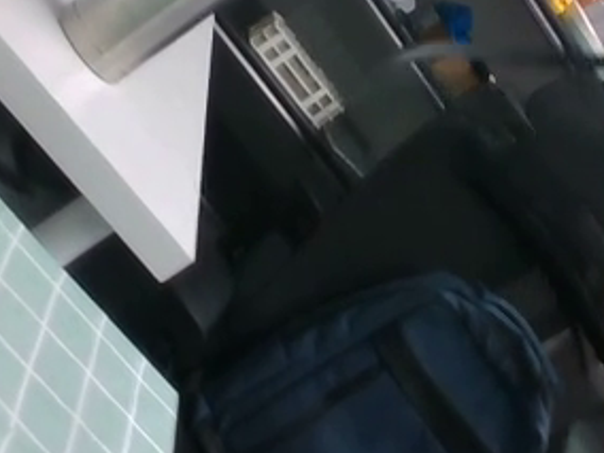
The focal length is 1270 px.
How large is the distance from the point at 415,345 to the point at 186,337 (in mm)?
358

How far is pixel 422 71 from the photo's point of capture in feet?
8.782

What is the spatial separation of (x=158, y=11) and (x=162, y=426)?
40.3 cm

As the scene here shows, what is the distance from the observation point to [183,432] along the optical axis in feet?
5.341

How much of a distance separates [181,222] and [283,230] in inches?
59.41

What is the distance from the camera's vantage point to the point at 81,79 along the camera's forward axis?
3.377 ft

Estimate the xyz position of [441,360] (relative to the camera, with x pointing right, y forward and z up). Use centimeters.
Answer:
(17.5, 161.0, -16.8)

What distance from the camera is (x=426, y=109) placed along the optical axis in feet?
8.919

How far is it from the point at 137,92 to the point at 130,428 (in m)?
0.461

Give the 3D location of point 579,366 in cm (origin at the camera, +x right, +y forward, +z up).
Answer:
(36.2, 168.6, -18.3)

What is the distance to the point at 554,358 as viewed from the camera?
1689mm

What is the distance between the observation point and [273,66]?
8.638 ft

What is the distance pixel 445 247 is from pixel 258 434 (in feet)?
1.124

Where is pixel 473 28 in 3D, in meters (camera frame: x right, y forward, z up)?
(0.369, 2.748, 0.428)

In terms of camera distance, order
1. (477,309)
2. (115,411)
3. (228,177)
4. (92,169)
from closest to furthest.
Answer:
(115,411) → (92,169) → (477,309) → (228,177)

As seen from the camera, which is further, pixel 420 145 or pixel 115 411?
pixel 420 145

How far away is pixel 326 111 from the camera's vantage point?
2.681 m

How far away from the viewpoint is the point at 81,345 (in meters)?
0.754

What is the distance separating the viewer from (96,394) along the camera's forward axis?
733mm

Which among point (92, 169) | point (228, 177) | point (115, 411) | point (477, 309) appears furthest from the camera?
point (228, 177)

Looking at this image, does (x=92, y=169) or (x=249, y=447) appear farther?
(x=249, y=447)

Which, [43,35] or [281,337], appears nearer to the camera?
[43,35]

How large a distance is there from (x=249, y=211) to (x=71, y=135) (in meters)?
1.676
